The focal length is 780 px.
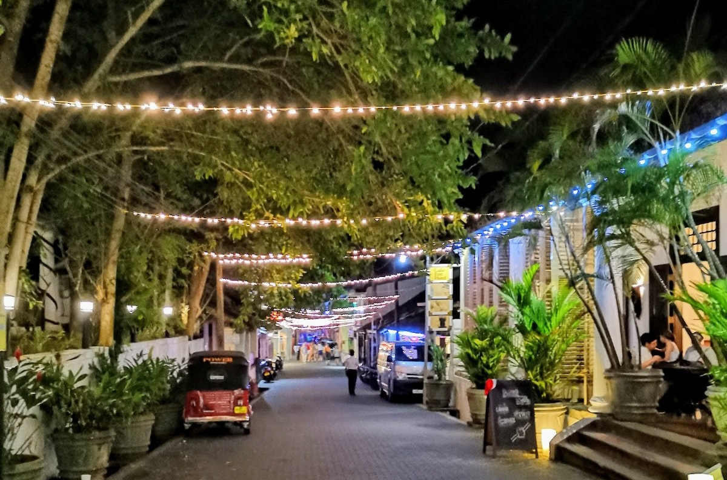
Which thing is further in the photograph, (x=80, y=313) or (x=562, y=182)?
(x=80, y=313)

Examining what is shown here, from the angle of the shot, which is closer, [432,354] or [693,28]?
[693,28]

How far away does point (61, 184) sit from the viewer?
47.6 ft

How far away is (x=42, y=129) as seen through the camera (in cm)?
1218

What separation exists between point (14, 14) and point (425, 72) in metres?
5.40

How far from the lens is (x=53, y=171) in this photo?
37.8ft

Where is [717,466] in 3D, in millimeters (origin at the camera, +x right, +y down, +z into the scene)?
(3154, 2021, 6980)

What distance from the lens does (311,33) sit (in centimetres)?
1034

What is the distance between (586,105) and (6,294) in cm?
889

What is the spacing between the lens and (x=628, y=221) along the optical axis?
979 centimetres

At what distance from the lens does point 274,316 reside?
121ft

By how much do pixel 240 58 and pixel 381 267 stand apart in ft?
96.2

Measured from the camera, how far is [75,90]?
11.8 m

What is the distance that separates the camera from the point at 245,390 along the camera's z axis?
1700 cm

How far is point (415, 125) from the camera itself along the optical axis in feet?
35.7

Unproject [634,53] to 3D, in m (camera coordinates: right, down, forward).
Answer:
(3.53, -2.44, 10.22)

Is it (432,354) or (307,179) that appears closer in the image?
(307,179)

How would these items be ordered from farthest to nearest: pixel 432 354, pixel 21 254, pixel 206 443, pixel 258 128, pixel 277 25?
pixel 432 354 → pixel 206 443 → pixel 258 128 → pixel 21 254 → pixel 277 25

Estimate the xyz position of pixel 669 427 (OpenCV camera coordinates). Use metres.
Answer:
(4.06, 2.49, 10.40)

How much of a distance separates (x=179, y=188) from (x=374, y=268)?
922 inches

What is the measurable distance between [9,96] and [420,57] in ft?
17.5

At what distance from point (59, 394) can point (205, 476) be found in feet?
8.15

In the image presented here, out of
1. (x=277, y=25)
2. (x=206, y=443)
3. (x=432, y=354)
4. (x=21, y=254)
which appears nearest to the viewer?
(x=277, y=25)
